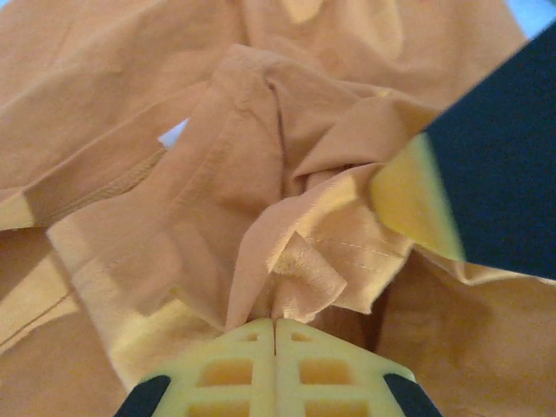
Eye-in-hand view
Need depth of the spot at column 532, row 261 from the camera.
0.076 meters.

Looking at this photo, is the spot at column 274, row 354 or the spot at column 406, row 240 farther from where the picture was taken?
The spot at column 406, row 240.

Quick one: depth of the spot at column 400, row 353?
0.143 meters.

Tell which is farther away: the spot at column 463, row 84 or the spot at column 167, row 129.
The spot at column 463, row 84.

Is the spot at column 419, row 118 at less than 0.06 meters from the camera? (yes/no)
No.

